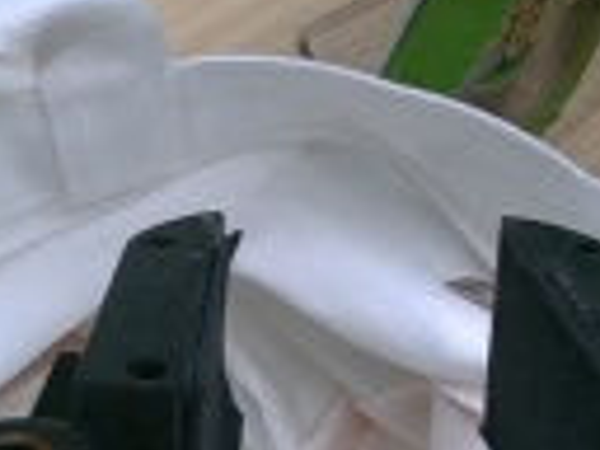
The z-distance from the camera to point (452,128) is 19.3 cm.
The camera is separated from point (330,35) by 38.1 cm.
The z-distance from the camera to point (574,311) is 9.3 cm.
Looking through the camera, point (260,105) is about 19.7 cm away.
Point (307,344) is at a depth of 23.0 cm.
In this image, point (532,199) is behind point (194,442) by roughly 11.5 cm.
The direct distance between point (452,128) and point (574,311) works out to 10.3 cm.
